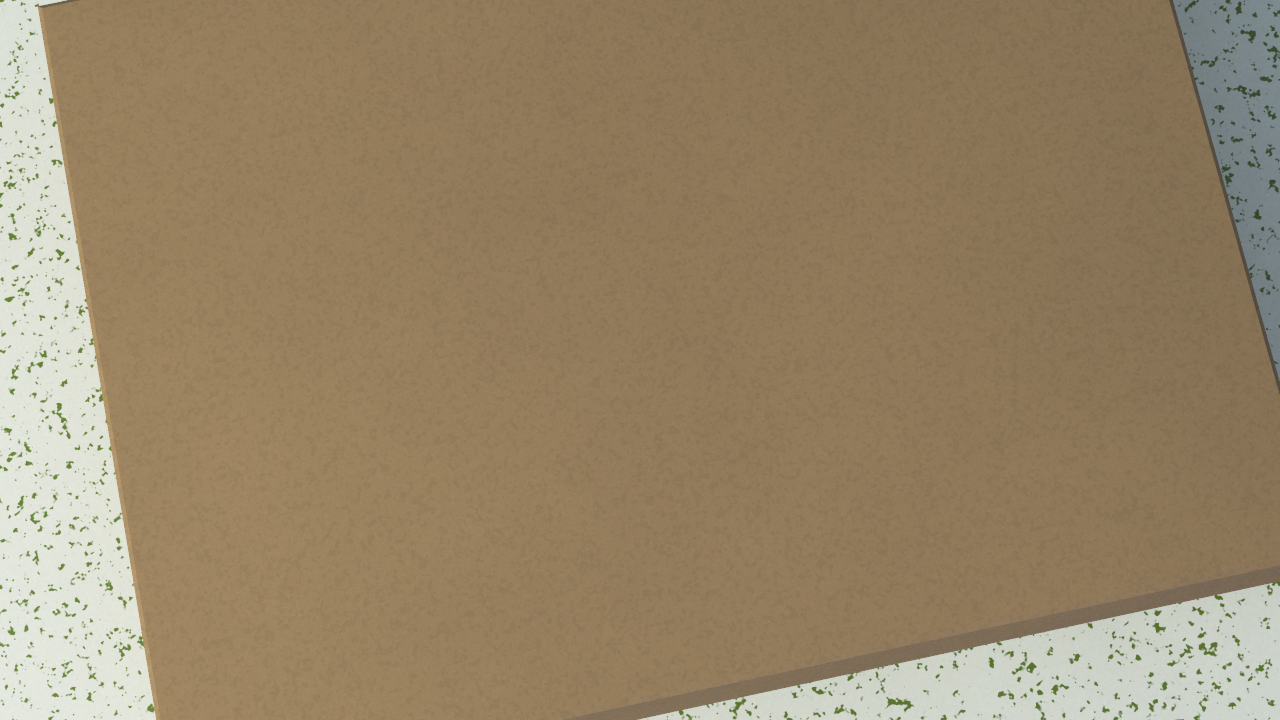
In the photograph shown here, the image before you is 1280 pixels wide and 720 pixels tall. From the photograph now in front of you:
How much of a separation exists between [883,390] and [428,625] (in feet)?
0.253

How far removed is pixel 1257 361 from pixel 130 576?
7.13 inches

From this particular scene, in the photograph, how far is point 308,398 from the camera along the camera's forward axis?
371mm

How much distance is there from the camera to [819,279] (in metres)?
0.375

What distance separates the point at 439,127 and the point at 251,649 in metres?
0.086

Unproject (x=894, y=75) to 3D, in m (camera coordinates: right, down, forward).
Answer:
(0.040, -0.045, 0.382)

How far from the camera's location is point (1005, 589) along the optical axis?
0.364m

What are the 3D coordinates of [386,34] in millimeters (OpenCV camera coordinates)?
(-40, -51, 385)

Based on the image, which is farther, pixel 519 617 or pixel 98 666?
pixel 98 666

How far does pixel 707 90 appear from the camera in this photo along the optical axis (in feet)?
1.254

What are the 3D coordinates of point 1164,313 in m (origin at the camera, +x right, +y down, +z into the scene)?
(0.080, -0.007, 0.373)

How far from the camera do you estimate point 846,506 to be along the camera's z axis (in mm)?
367

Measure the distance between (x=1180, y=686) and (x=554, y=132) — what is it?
133 mm

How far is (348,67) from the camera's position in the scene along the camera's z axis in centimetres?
38.4

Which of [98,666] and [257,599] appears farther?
[98,666]

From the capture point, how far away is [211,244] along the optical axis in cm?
37.7

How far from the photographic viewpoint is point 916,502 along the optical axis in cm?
36.7

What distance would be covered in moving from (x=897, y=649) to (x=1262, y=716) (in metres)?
0.066

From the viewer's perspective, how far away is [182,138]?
15.01 inches

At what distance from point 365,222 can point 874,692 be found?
0.110 m
